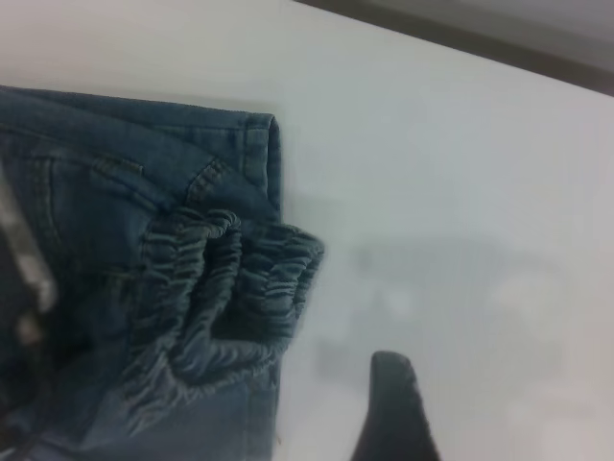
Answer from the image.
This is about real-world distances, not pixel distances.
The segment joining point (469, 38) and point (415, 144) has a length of ten centimetres.
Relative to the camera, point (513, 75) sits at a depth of forty-two centimetres.
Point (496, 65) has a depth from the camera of forty-two centimetres.
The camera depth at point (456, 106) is forty-two centimetres.
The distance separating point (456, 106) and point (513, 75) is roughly five centimetres.
